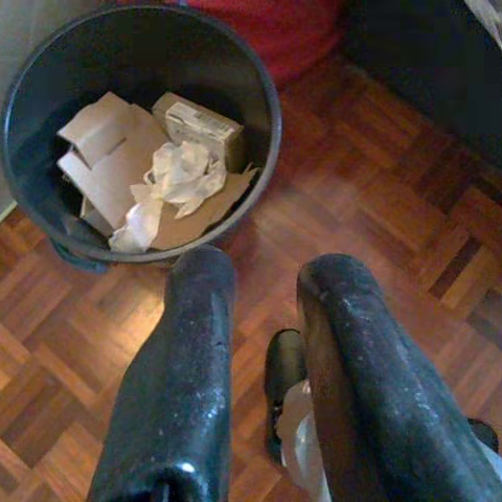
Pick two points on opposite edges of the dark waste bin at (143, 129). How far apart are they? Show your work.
Real size ~ 28.7 cm
Edges: (10, 189), (267, 75)
Size in the image = sqrt((267 - 10)**2 + (189 - 75)**2) = 281 px
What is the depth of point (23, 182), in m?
0.448
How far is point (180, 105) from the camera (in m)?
0.579
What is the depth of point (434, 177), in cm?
70.3
